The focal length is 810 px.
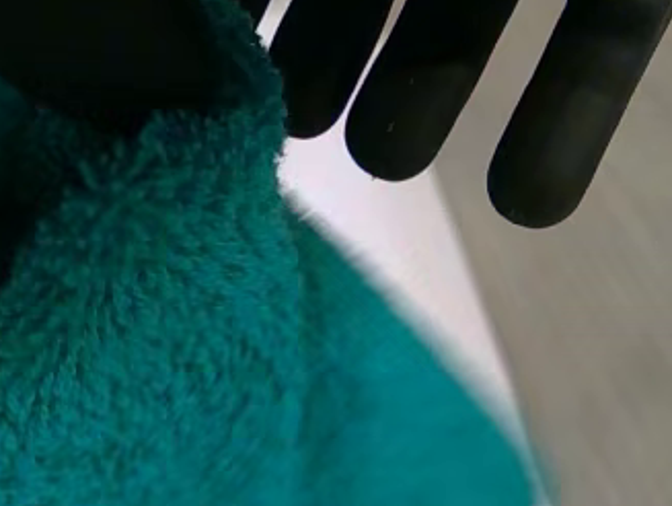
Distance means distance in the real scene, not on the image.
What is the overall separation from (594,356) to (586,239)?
9.9 cm

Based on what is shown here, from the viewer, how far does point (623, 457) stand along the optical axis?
64.8 centimetres

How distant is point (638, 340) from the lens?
2.174 ft

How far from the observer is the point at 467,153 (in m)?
0.78

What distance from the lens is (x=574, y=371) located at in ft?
2.23

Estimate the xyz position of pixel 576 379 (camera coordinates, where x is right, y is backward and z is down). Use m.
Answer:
(0.195, -0.679, 0.102)

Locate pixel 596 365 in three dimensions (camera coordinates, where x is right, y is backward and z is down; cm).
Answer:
(21.0, -67.4, 9.0)

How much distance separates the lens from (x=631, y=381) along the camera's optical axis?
2.160ft

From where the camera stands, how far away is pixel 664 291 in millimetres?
662

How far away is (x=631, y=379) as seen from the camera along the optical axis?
2.161 ft

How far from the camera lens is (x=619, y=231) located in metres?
0.69

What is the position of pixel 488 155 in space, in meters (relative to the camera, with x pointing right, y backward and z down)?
(0.142, -0.767, -0.092)

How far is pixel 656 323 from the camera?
0.66 meters
